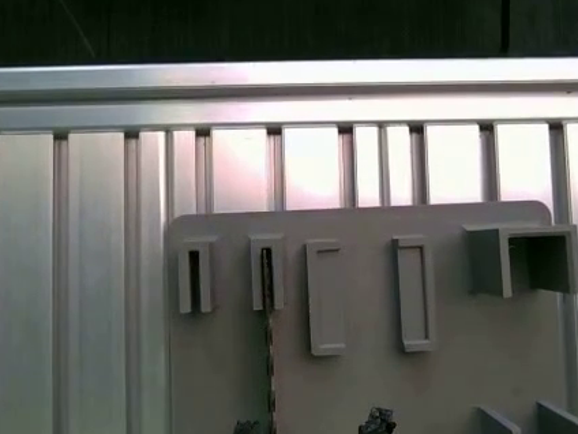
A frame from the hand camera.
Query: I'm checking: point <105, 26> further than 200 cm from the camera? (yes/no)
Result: No
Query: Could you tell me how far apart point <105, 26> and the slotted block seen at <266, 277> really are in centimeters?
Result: 97.2 cm
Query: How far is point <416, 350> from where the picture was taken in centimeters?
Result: 27.9 cm
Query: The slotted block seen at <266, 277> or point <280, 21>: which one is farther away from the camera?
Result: Point <280, 21>
